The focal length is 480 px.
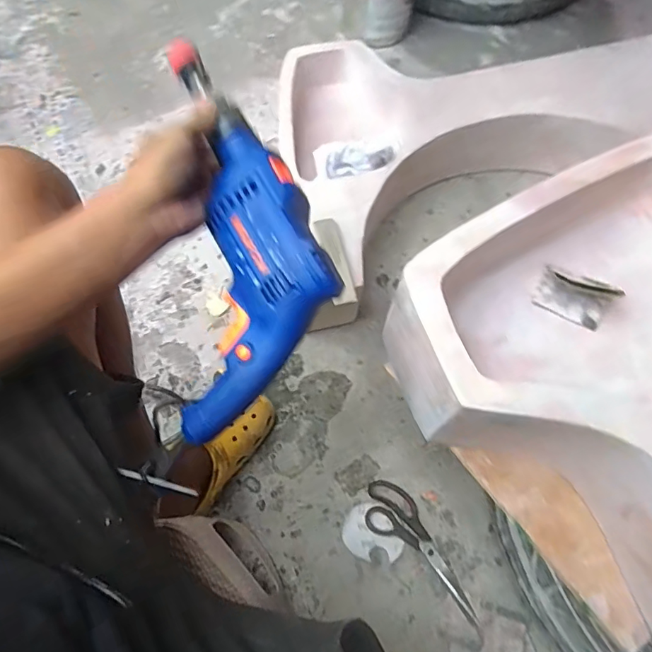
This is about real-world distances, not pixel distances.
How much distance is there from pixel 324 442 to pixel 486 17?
110.9cm

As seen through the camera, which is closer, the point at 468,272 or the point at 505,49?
the point at 468,272

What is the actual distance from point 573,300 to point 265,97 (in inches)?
34.80

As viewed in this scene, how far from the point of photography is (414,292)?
1.434ft

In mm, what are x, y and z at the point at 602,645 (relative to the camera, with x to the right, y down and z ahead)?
(298, 345, 497)

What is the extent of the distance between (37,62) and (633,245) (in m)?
1.311

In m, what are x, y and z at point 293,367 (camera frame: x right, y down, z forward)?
(-0.057, 0.075, 0.828)

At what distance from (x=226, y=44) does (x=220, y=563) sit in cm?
119.1

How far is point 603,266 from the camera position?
54.0 centimetres

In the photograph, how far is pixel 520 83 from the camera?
97.1cm

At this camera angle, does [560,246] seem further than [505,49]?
No

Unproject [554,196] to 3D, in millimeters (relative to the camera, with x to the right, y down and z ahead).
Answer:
(221, -124, 483)

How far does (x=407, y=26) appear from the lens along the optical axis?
1.224m

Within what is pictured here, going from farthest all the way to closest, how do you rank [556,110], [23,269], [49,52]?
[49,52] > [556,110] > [23,269]

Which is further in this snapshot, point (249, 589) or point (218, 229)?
point (249, 589)

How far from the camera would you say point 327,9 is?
4.174 ft

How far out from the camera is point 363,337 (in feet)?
2.766

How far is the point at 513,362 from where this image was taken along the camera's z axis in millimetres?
492

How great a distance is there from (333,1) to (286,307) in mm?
1186

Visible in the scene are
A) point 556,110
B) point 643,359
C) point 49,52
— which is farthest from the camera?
point 49,52

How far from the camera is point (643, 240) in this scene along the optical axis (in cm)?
56.0

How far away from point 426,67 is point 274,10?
41.3cm

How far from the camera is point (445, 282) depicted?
516 mm
